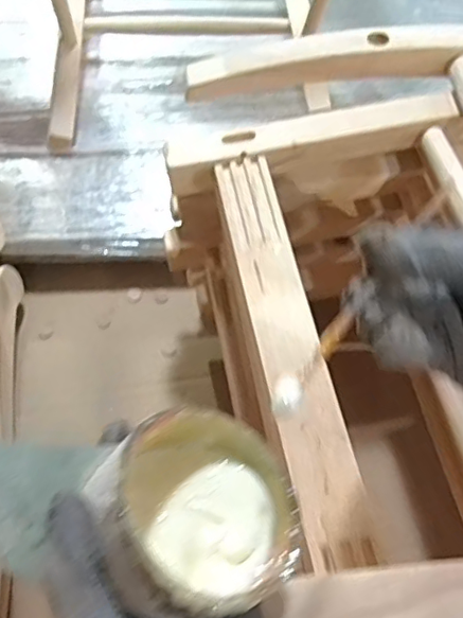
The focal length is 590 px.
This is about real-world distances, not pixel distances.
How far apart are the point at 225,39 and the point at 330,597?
827mm

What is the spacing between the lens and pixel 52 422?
0.647 meters

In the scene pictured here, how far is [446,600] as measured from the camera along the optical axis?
0.292 meters

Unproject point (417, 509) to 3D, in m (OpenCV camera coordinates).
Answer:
(0.201, 0.217, 0.651)

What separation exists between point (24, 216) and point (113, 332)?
0.602 feet

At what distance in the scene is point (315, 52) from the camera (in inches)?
20.07

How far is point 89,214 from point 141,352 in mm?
186

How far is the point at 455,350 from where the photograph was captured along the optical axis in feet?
0.964

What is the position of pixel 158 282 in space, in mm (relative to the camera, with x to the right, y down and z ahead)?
(-97, -35, 782)

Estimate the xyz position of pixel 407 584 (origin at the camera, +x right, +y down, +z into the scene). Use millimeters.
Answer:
(87, 137, 297)

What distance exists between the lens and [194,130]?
837mm

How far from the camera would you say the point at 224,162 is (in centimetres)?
49.8

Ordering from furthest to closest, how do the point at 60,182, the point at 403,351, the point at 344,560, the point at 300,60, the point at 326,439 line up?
the point at 60,182, the point at 300,60, the point at 326,439, the point at 344,560, the point at 403,351

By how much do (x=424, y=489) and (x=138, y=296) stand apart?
411 mm

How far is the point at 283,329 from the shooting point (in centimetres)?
42.4

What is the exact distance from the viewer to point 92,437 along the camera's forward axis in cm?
64.6

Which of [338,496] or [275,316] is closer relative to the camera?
[338,496]

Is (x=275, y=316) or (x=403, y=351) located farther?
(x=275, y=316)

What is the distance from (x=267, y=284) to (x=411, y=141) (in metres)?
0.193

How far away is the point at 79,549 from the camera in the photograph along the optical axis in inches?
8.57

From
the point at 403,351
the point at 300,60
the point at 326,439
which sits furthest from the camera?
the point at 300,60

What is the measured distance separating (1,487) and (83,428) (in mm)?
424

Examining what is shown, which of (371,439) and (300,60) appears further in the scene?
(371,439)
